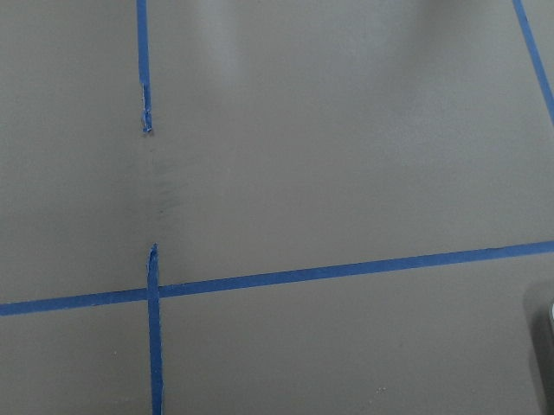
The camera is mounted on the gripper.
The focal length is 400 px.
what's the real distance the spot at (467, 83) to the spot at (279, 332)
304 mm

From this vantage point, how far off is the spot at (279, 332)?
339 mm

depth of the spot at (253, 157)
378 mm

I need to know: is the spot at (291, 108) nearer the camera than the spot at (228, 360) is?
no

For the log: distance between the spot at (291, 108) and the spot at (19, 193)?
262 mm

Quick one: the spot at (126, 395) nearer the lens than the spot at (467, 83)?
yes

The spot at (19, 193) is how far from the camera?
363 mm

